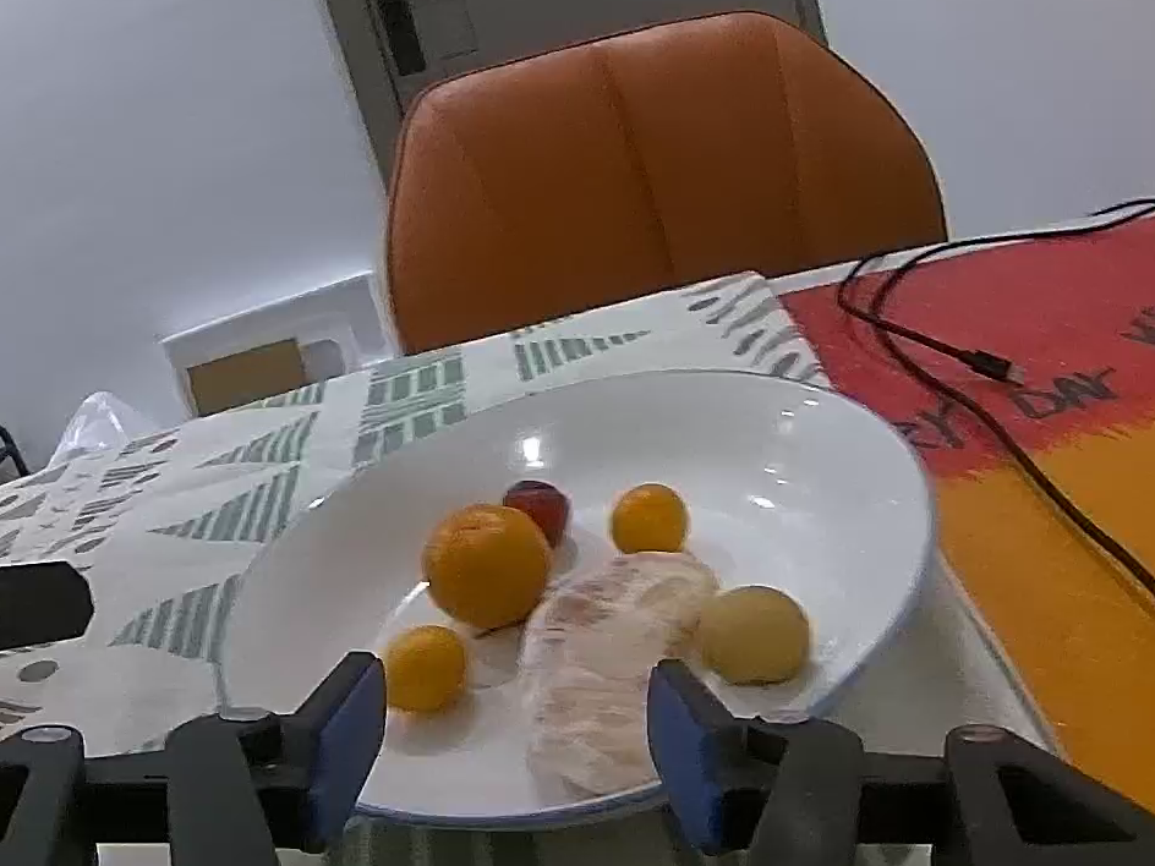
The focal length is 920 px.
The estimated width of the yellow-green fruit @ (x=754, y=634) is 0.029 m.
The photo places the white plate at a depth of 0.270 m.
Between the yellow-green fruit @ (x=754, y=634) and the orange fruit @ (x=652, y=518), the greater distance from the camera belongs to the orange fruit.
